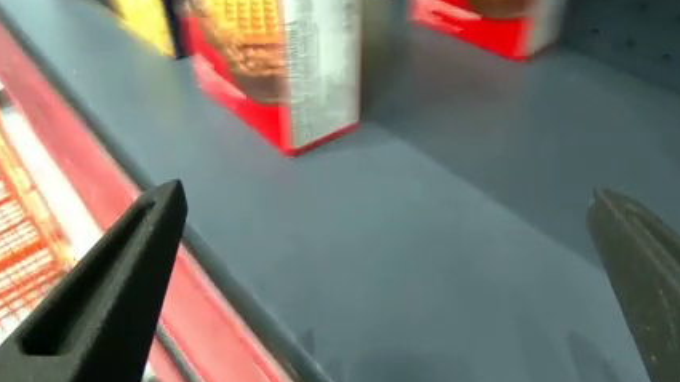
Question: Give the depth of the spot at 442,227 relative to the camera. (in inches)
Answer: 9.5 inches.

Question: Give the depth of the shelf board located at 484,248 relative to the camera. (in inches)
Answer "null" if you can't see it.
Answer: 9.2 inches.

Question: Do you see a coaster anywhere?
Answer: No.

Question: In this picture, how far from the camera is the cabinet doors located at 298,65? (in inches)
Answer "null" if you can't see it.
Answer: null

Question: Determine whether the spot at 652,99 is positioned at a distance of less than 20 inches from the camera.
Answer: Yes.

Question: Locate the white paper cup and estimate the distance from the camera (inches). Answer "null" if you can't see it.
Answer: null

